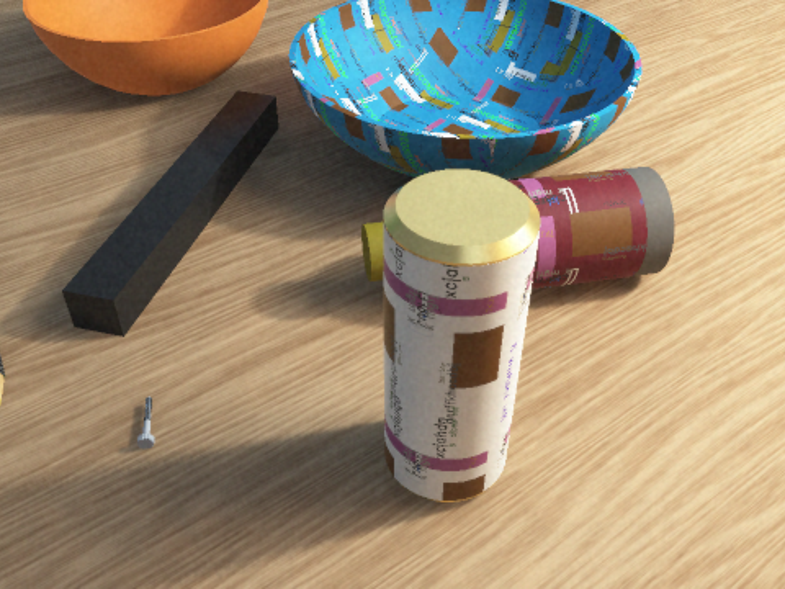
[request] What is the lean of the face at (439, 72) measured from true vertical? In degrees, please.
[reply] 50 deg
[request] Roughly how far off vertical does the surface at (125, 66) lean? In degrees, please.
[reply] 24 deg
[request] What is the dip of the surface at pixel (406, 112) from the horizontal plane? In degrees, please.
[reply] 1 deg
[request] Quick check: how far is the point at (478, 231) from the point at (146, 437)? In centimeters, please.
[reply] 18.6cm
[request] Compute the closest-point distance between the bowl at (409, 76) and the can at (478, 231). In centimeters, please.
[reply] 13.3cm
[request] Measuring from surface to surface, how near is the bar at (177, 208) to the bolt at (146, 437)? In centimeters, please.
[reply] 5.1cm
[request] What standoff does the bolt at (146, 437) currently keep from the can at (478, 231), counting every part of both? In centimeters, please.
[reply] 10.1cm
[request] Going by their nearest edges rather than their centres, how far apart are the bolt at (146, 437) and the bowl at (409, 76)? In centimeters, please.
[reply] 18.4cm
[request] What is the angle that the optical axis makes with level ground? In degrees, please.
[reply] 41 deg
